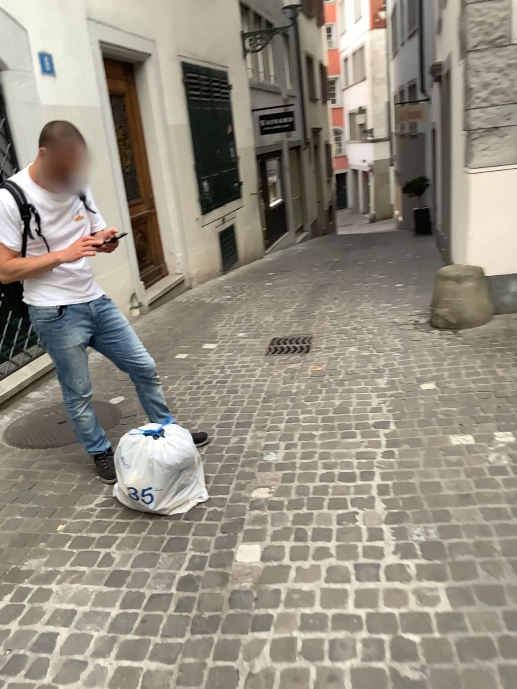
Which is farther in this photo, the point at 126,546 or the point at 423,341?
the point at 423,341

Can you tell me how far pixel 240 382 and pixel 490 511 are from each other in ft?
6.95

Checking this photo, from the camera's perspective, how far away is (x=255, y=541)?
233 centimetres

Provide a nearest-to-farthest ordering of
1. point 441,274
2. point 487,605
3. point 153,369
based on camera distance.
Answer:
point 487,605, point 153,369, point 441,274

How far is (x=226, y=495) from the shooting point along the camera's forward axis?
2.69 m

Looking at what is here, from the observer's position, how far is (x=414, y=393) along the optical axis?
3.50 meters

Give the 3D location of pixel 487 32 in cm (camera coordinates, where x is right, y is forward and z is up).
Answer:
(170, 427, 232)

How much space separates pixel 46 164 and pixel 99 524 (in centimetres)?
157

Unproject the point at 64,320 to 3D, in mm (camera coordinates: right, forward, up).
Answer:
(-894, 2621, 102)

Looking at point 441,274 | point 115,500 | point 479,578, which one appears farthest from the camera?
point 441,274

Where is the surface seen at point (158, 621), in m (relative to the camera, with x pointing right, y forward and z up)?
(-0.35, 1.97, -0.96)

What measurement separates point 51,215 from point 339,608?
1.97 meters

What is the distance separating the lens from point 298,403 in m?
3.60

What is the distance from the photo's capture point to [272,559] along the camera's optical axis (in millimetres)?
2205

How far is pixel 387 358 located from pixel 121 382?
1973mm

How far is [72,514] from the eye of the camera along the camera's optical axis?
2656 millimetres

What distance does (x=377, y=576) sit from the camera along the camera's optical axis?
6.69 feet

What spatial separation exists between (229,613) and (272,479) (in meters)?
0.87

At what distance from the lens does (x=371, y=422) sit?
3.20 meters

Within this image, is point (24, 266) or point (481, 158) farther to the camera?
point (481, 158)

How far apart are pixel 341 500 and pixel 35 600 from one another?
1.29 metres

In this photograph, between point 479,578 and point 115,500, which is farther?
point 115,500

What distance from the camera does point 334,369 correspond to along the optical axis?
4113 millimetres
